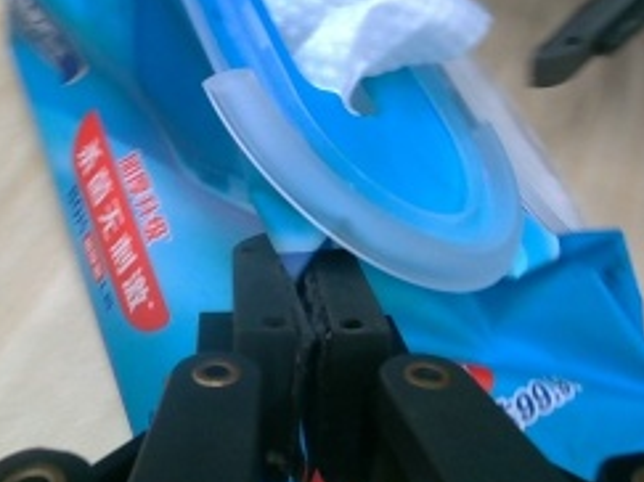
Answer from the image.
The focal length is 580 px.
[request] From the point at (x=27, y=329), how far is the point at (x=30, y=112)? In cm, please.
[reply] Roughly 7.6cm.
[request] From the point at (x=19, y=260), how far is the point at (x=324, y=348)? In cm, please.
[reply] Roughly 11.2cm.
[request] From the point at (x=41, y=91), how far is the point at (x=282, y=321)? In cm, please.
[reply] Roughly 13.0cm.
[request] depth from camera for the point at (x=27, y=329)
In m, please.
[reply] It's about 0.142m away.
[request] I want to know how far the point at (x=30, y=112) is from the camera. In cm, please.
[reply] That's 17.6cm.
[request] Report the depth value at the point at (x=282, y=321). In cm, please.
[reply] 8.2cm or so.
